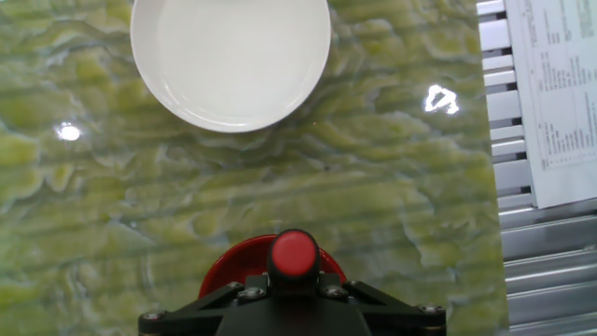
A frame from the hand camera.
**is pixel 230,134 further away than 30 cm from cam
Reply YES or NO.**
YES

**Please report the distance between the lens and pixel 158,128.**
47.5 cm

**Distance, pixel 430,41 to pixel 158,128?**
32.0 cm

**what depth is pixel 337,222 at**
48.8 cm

**If you stretched a string from pixel 337,222 straight to pixel 469,136, how long would it be?**
18.0 cm

